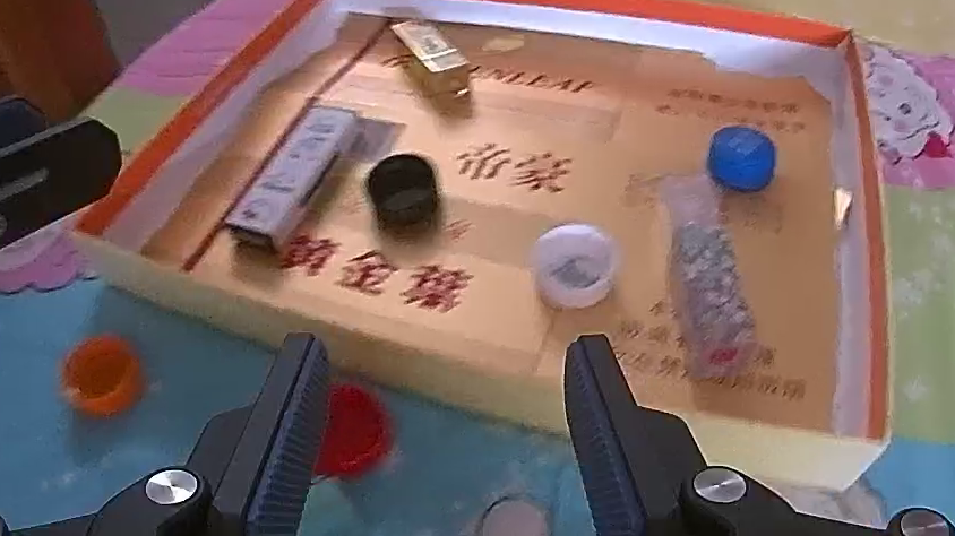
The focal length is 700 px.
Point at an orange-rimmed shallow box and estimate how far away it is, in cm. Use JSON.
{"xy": [872, 190], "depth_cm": 23.1}
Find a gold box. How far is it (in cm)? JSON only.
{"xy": [430, 66], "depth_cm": 33.0}
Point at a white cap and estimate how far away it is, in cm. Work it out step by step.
Location: (575, 264)
Opposite edges: (532, 266), (617, 266)
Size in the image = 617 − 532 = 85 px
Real size ≈ 3.0 cm
Distance from the camera = focal length × real size ÷ size in the image = 700 × 3.0 ÷ 85 = 24.7 cm
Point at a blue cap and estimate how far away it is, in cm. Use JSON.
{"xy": [742, 158], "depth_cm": 26.7}
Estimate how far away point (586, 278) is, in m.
0.24
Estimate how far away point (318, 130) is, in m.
0.31
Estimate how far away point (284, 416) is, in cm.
9.4
